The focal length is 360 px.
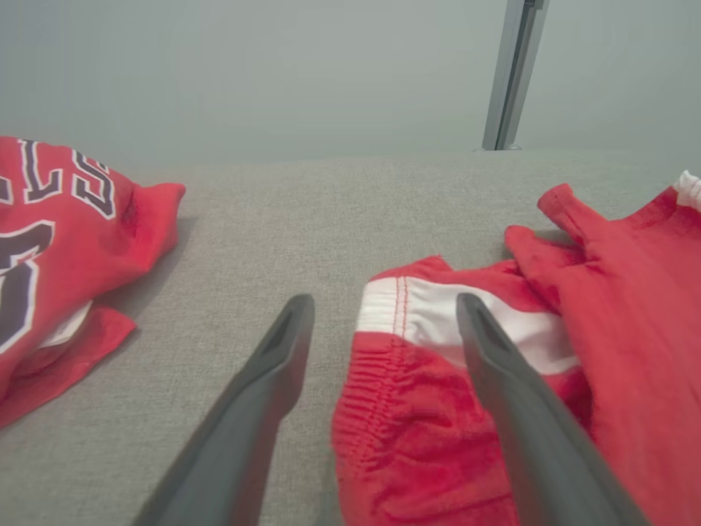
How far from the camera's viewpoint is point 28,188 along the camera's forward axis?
0.660 feet

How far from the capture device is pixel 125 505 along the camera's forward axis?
5.44 inches

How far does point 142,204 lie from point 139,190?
0.047ft

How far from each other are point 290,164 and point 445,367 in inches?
11.62

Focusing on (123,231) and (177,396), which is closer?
(177,396)

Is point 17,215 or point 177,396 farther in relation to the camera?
point 17,215

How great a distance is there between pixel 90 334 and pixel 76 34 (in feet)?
1.819

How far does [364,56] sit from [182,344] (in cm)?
52.6

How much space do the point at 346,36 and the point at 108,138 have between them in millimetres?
424

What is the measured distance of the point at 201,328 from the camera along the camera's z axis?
0.639 ft

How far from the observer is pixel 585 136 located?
656mm

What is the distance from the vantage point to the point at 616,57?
558mm

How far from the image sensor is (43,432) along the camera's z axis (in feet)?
0.529

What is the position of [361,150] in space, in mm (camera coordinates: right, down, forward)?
(19, -206, 649)

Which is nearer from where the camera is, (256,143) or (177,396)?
(177,396)

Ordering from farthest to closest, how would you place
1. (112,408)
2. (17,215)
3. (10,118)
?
(10,118), (17,215), (112,408)

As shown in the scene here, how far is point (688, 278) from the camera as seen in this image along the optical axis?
0.182 metres

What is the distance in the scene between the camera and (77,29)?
0.510 m

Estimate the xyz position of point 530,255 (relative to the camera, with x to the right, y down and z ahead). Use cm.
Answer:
(10.3, -0.4, 19.8)

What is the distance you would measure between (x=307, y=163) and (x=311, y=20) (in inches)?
11.70

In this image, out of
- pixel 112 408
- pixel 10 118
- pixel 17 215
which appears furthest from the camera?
pixel 10 118

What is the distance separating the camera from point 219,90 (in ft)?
1.889

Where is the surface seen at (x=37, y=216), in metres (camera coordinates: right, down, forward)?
(-0.158, -0.024, 0.191)
